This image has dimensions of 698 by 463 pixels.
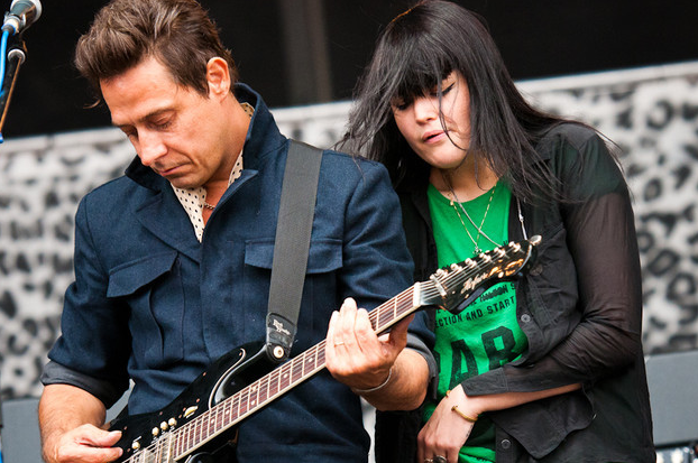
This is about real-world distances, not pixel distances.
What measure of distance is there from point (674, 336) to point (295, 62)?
225 centimetres

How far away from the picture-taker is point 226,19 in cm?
904

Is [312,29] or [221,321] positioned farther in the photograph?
[312,29]

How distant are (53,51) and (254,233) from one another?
451 centimetres

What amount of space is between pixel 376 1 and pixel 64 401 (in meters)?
3.92

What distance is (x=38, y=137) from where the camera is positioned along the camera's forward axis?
9.29m

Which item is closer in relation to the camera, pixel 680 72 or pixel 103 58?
pixel 103 58

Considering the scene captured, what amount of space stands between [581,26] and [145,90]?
444 cm

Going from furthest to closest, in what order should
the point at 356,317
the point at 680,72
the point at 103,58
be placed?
1. the point at 680,72
2. the point at 103,58
3. the point at 356,317

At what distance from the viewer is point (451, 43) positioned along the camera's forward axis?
5.08m

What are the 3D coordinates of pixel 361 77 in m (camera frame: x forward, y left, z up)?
(5.63, -0.04, 0.46)

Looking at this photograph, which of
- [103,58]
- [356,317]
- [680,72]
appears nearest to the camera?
[356,317]

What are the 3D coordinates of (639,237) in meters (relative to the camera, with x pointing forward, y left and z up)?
(8.93, -1.39, -0.03)

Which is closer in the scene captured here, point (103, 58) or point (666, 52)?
point (103, 58)

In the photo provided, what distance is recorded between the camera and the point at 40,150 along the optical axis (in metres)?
9.30

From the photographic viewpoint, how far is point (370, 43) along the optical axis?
894 centimetres

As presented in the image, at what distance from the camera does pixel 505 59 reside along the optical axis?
29.2 feet

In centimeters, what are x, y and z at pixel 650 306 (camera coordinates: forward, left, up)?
(887, -143, -36)

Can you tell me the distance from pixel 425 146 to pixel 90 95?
453 centimetres

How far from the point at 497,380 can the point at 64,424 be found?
120 cm

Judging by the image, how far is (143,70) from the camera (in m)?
4.85

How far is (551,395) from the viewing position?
191 inches

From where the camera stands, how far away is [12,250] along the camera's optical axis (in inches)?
367
